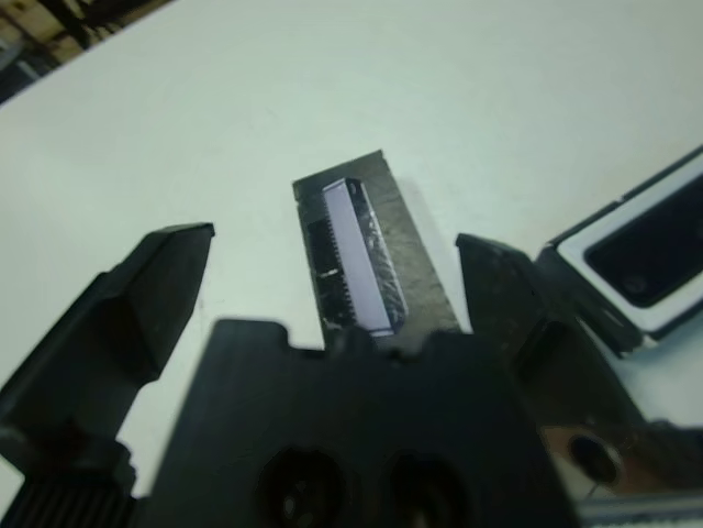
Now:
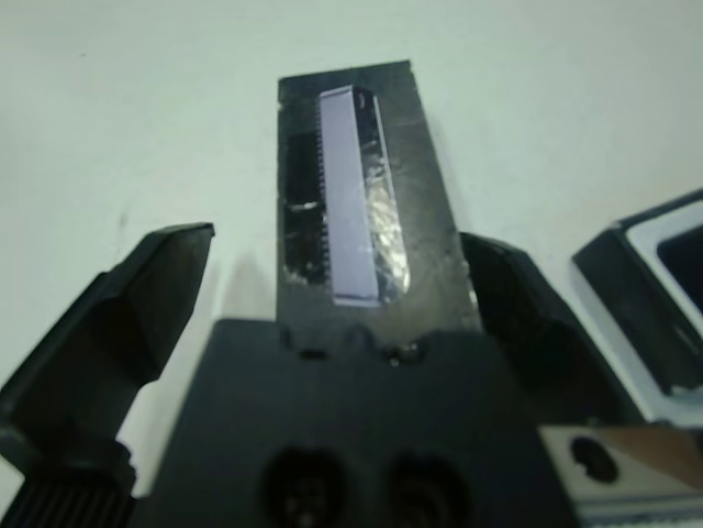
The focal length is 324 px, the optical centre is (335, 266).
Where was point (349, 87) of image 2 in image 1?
[342, 180]
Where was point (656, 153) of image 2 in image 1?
[589, 171]
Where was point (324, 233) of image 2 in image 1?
[346, 289]
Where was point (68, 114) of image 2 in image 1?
[140, 234]
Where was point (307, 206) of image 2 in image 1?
[330, 272]
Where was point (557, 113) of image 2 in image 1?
[504, 157]
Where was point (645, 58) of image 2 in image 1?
[571, 90]
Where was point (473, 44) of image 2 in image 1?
[430, 115]
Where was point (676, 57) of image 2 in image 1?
[599, 81]
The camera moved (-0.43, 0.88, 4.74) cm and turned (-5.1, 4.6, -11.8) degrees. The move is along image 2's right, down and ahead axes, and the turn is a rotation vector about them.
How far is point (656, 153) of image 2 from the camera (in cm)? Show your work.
In image 1: (589, 171)
Lens distortion: too large to triangulate
Depth by eye ≈ 13.6 cm
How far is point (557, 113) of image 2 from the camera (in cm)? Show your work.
In image 1: (504, 157)
Lens distortion: small
With the camera's turn undone = (504, 157) rotated by (5.1, -4.6, 11.8) degrees = (498, 164)
Shift in x = 498 - 557 = -59 px
Pixels from centre = 498 - 335 = 163 px
Depth = (focal length × move right - pixels from centre × move ahead) / shift = (324 × (-0.43) - 163 × 4.74) / (-59) = (-139.32 - 772.62) / (-59) = -911.94 / (-59) = 15.5 cm
